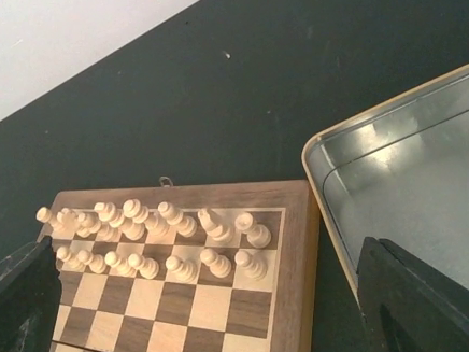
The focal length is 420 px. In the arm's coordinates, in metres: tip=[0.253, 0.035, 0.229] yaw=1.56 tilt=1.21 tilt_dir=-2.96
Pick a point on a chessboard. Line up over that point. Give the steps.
Chessboard: at (237, 323)
Spot straight below the gripper: below the image
Error right in the image ~ -0.081 m
Error up in the image ~ 0.044 m
Image right, in the arm's axes = (cos(yaw), sin(yaw)) = (cos(1.56), sin(1.56)) = (0.011, 1.000)
Image up, in the arm's axes = (-sin(yaw), cos(yaw)) = (-1.000, 0.011)
Move = error right * image right + error up * image up = -0.081 * (0.011, 1.000) + 0.044 * (-1.000, 0.011) = (-0.045, -0.081) m
Goal = tip + move = (0.253, 0.035) + (-0.045, -0.081) = (0.208, -0.046) m
Distance to move = sqrt((-0.045)**2 + (-0.081)**2) = 0.093 m
Lined up to begin with (within 0.02 m)? 0.093 >= 0.02, so no
